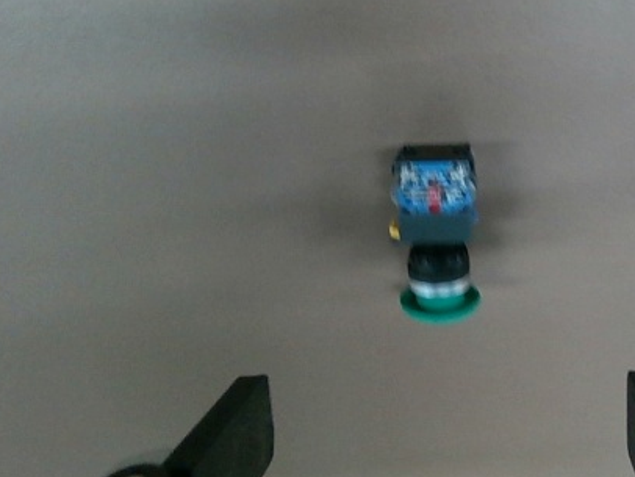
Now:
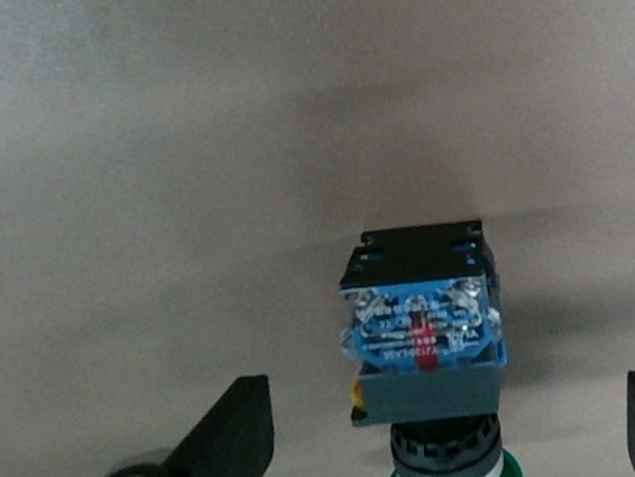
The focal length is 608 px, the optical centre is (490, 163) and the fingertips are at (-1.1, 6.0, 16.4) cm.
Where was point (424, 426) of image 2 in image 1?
[428, 246]
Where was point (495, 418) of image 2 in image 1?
[465, 250]
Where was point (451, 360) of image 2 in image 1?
[448, 210]
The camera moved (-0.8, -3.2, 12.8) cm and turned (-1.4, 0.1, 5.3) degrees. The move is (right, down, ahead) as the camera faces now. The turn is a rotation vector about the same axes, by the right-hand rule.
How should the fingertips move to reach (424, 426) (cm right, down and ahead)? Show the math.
Match in image 1: (428, 246)
Lens distortion: small
With the camera's turn undone = (428, 246) rotated by (1.4, -0.1, -5.3) degrees = (434, 236)
Shift in y = 236 - 426 = -190 px
Pixels from centre = 236 - 163 = 73 px
Depth = (focal length * move down - pixels from centre * move ahead) / shift = (608 * (-3.2) - 73 * 12.8) / (-190) = (-1945.6 - 934.4) / (-190) = -2880 / (-190) = 15.2 cm
Right of the camera = (x - centre x) * depth / focal length = (424 - 490) * 15.2 / 608 = -1.6 cm
Down from the camera = (y - centre y) * depth / focal length = (426 - 163) * 15.2 / 608 = 6.6 cm
Offset = (right, down, depth) - fingertips = (-1.6, 6.6, 15.2) - (-1.1, 6.0, 16.4) = (-0.5, 0.6, -1.2) cm
Between the fingers? yes
